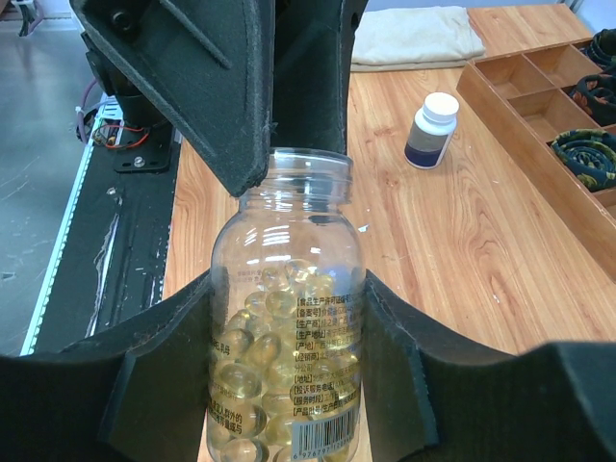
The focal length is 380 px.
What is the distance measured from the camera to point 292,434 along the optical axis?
4.08 inches

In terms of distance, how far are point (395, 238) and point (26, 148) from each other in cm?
50.0

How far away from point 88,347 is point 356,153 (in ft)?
1.517

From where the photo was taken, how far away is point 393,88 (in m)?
0.578

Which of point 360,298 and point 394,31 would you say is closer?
point 360,298

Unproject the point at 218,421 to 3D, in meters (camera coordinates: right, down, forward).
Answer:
(-0.025, 0.056, 0.108)

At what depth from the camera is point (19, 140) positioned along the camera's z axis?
1.670ft

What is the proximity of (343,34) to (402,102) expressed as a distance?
452mm

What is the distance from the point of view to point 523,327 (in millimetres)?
375

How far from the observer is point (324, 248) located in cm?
10.6

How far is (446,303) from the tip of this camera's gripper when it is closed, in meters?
0.291

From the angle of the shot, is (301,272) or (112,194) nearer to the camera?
(301,272)

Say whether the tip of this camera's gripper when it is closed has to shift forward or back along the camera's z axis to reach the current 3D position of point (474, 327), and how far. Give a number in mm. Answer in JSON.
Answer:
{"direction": "forward", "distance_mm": 227}

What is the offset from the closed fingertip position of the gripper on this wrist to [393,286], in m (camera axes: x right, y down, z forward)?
(0.100, 0.042, 0.251)

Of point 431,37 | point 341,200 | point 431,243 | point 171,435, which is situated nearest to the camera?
point 171,435

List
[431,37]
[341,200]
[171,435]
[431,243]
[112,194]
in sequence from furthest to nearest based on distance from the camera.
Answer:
1. [431,37]
2. [112,194]
3. [431,243]
4. [341,200]
5. [171,435]

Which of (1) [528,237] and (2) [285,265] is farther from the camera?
(1) [528,237]

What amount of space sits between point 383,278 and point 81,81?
548mm

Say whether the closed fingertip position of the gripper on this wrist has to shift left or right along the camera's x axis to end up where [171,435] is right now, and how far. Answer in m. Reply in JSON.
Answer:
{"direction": "left", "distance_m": 0.025}

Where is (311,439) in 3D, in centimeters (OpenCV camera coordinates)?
(0.2, 5.9, 10.5)

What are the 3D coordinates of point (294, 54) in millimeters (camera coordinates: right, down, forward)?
(-4, -70, 149)

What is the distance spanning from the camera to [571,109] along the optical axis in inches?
19.35

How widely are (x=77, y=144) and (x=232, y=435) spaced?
524 millimetres

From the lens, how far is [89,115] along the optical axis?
53.9 centimetres

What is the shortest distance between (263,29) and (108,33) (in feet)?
0.170

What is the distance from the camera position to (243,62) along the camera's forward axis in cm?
9.9

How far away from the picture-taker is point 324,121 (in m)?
0.140
